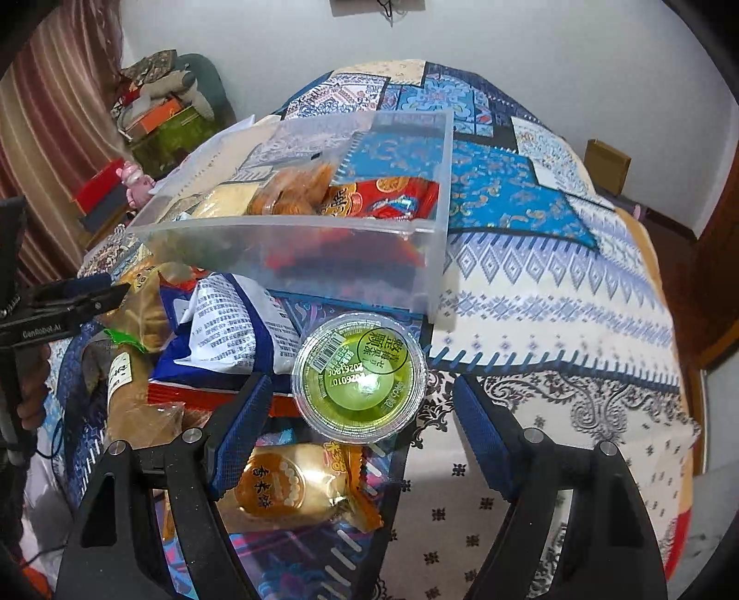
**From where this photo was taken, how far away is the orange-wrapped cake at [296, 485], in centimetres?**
~9.7 cm

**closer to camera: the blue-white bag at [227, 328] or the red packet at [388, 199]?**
the blue-white bag

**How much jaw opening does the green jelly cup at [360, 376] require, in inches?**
~2.2 in

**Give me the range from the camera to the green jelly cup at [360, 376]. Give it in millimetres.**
~113 mm

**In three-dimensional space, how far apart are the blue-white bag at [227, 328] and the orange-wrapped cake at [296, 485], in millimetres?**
~73 mm

